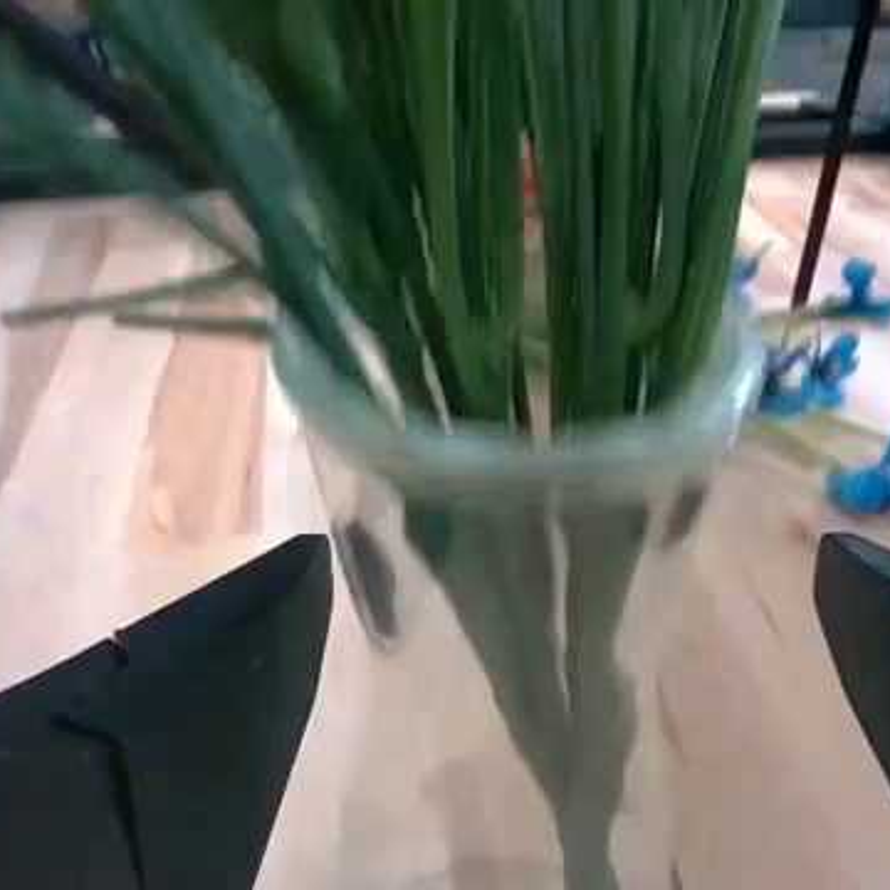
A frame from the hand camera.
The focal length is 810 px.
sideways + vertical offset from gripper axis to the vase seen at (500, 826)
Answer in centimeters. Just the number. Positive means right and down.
-1.5, 8.9

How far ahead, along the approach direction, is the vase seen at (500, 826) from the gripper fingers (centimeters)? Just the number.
4.2

